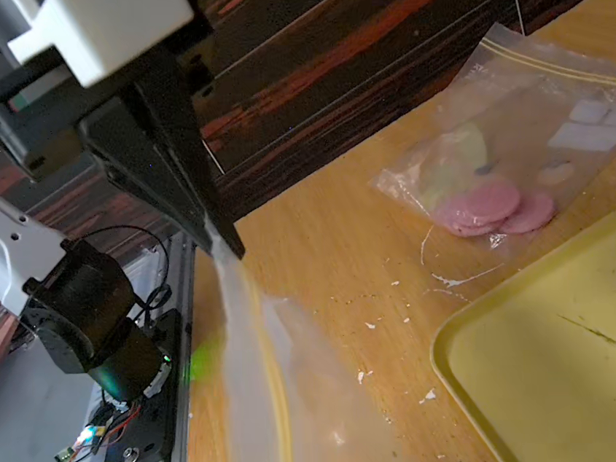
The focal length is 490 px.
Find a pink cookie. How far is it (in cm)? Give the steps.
Location: (531, 216)
Edges: (513, 234), (548, 195)
Apparent size = √((548 - 513)² + (234 - 195)²) = 52 px
True size ≈ 4.2 cm
Depth = focal length × true size / apparent size = 490 × 4.2 / 52 = 39.6 cm
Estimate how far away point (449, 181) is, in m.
0.435
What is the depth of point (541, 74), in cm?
47.3
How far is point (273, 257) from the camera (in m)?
0.557
